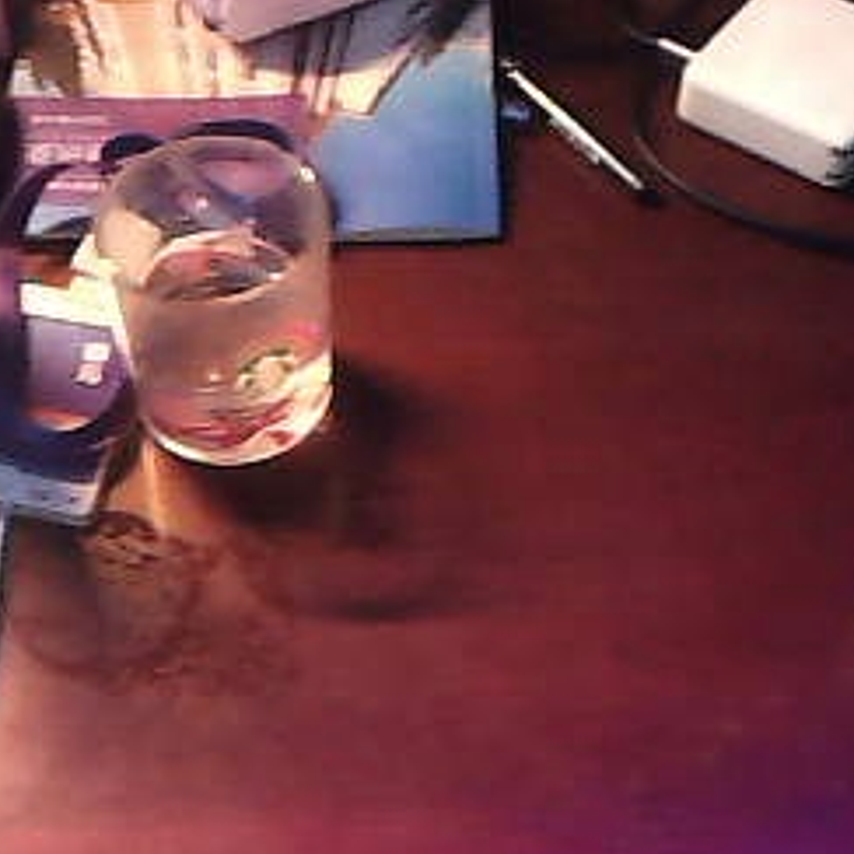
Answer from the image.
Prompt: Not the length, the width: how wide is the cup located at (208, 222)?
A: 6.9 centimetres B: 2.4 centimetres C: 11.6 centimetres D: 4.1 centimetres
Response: A: 6.9 centimetres

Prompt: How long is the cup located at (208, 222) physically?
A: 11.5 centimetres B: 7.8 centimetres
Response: A: 11.5 centimetres

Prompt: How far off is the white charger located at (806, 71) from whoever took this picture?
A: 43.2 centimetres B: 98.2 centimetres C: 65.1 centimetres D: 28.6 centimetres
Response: C: 65.1 centimetres

